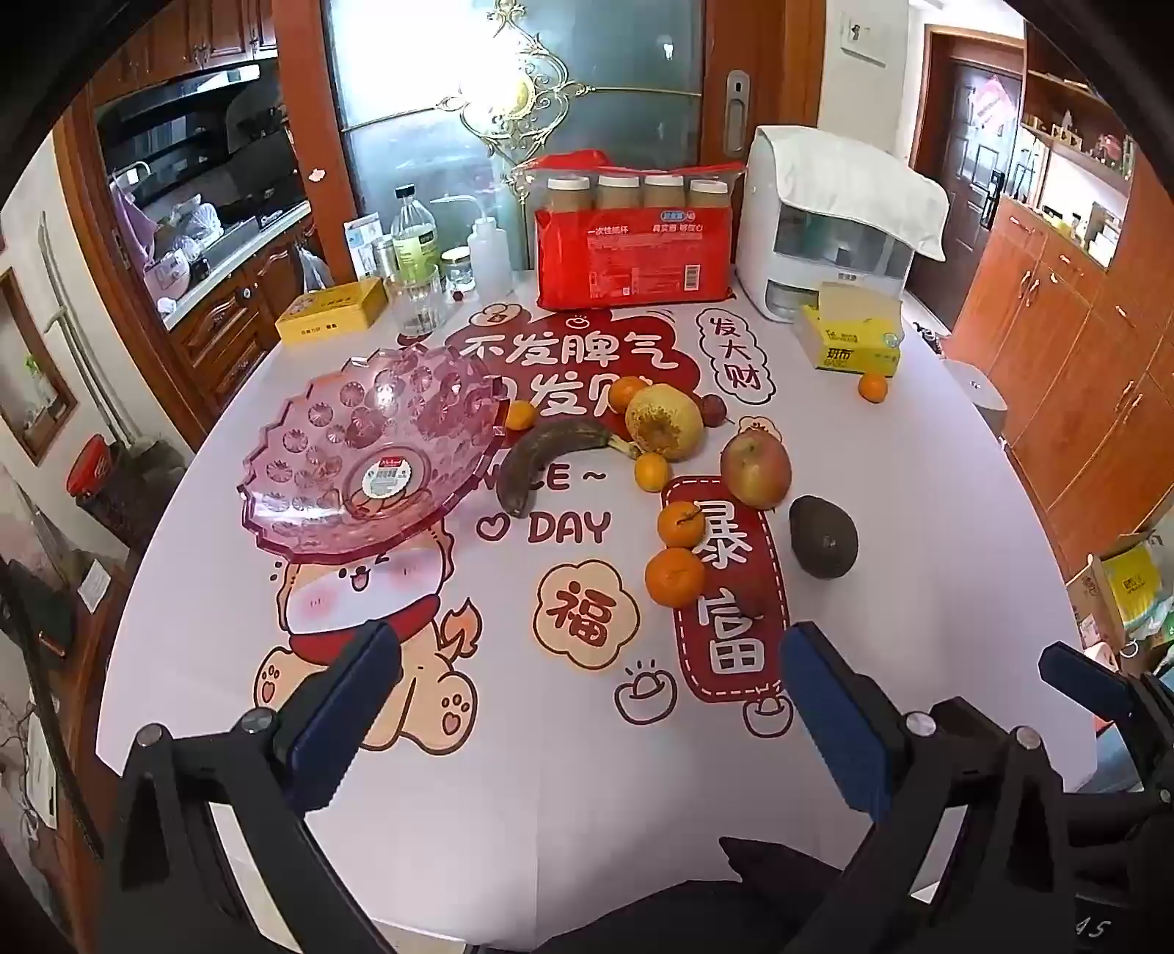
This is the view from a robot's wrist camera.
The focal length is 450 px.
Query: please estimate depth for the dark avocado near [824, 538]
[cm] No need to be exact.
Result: Maybe 32 centimeters.
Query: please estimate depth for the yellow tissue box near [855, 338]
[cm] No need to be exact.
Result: Maybe 49 centimeters.
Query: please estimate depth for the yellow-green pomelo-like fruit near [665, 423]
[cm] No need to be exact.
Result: Maybe 39 centimeters.
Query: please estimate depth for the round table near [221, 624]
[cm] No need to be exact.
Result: Maybe 33 centimeters.
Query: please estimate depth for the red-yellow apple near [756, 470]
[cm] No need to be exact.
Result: Maybe 36 centimeters.
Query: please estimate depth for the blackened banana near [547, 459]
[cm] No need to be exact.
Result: Maybe 43 centimeters.
